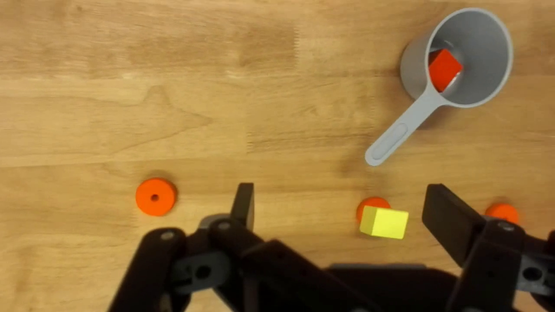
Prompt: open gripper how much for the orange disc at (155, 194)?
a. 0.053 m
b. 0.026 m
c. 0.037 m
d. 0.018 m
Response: c

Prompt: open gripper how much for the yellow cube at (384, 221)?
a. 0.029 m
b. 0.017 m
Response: a

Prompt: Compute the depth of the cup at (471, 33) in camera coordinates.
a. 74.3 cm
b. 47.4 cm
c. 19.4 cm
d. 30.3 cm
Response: d

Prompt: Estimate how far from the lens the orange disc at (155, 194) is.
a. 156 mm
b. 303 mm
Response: b

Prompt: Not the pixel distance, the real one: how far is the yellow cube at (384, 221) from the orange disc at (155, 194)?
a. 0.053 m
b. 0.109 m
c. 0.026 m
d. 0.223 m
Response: d

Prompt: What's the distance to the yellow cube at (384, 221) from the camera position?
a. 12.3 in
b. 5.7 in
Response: a

